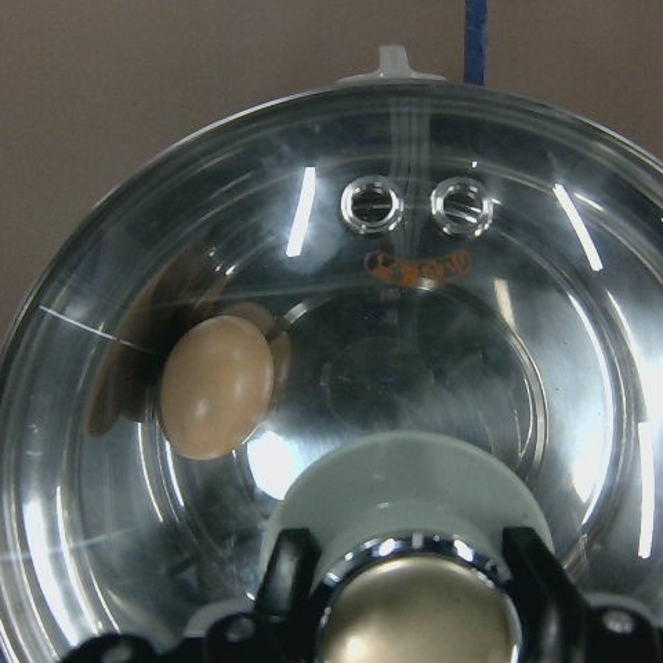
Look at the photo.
whats the distance gripper tips -> the lid seen at (546, 303)
Answer: 12.5 cm
Test item: indicate whether the brown egg seen at (214, 390) is located left or right of the gripper.
Answer: left
In the gripper frame, how far must I translate up or down so I'm aligned with the brown egg seen at (214, 390)?
Answer: up by 3.0 cm
How far must you still advance to be level with the brown egg seen at (214, 390)?
Answer: 8.1 cm
